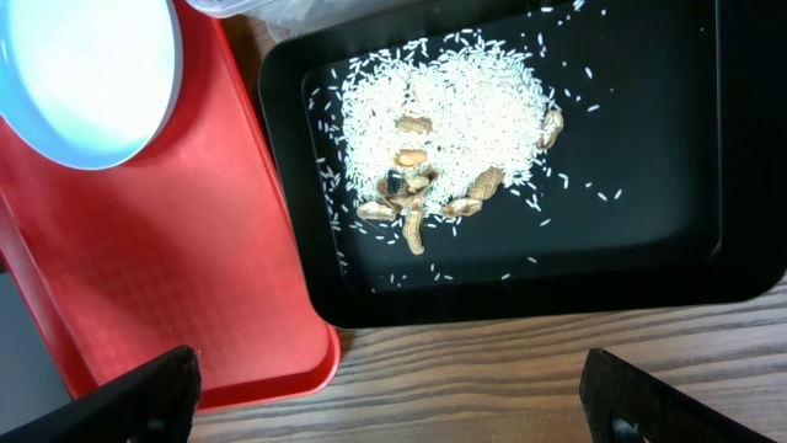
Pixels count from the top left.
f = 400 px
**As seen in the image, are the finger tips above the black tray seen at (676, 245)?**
No

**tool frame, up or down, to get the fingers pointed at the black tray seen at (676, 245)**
Down

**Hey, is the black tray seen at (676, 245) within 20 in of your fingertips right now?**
Yes

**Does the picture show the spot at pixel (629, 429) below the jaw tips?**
Yes

